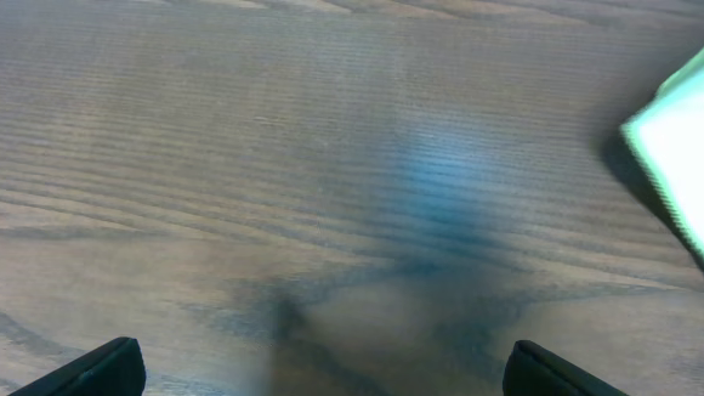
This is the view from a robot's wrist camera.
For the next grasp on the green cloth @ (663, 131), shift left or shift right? From what I can see, right.
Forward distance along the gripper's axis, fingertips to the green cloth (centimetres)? 11.9 cm or so.
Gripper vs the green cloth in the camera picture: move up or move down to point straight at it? Should be up.
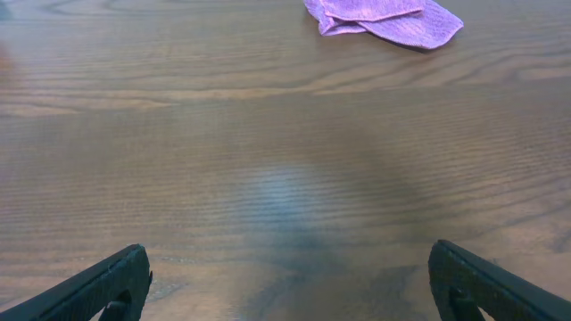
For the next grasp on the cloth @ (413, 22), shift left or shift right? From what I can see, right.
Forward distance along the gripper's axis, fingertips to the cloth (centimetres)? 32.2 cm or so.
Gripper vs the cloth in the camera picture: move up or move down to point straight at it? Should be up.
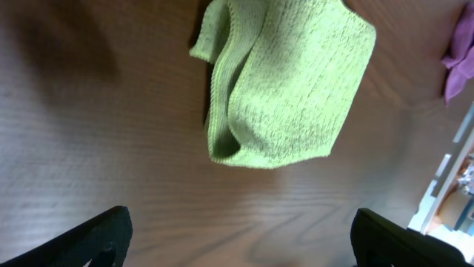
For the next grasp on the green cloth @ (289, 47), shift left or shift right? From what I can see, right.
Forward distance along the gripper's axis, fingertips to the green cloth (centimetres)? 9.4 cm or so.
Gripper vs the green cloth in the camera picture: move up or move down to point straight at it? Should be up.
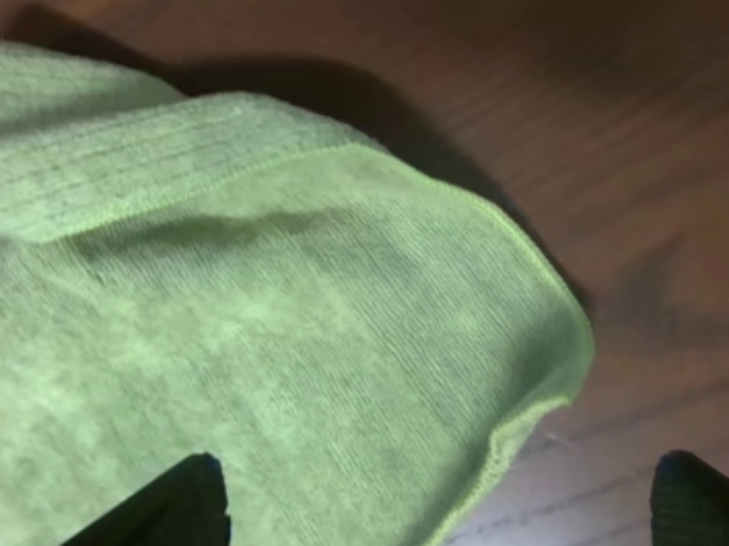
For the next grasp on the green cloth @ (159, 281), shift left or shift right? From what I can see, left.
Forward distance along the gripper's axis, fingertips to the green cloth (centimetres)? 15.0 cm or so.
